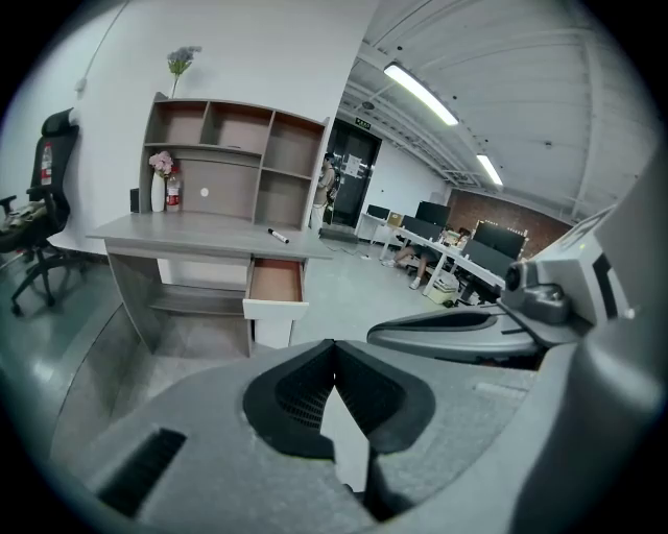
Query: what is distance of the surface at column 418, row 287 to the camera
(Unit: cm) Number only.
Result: 237.5
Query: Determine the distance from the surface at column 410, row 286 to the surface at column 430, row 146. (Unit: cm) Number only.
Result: 354.8
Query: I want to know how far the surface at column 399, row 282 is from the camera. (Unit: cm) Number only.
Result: 242.2
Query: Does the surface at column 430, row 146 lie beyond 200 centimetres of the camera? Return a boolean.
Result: True
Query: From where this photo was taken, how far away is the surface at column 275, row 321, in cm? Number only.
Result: 73.0
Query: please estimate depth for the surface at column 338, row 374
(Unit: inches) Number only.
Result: 3.8
